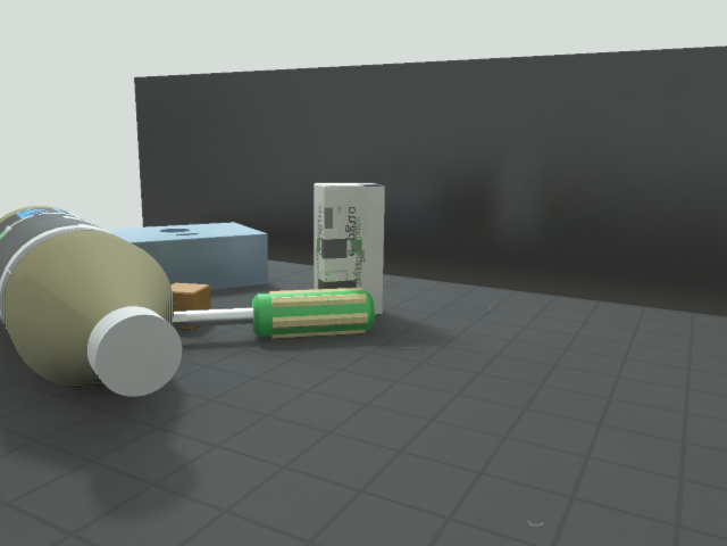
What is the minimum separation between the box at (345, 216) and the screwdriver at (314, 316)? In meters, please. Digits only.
0.015
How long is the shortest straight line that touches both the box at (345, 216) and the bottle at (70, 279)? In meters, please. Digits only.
0.106
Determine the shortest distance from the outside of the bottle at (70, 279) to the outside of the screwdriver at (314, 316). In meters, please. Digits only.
0.014
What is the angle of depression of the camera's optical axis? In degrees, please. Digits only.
12
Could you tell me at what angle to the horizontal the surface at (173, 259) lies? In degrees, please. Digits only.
90
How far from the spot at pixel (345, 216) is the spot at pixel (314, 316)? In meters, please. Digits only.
0.071
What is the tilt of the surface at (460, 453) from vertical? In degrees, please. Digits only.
90
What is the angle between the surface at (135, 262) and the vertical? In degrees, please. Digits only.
50
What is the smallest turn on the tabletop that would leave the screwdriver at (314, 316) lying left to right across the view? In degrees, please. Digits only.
13
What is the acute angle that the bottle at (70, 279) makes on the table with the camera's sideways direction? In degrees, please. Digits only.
55
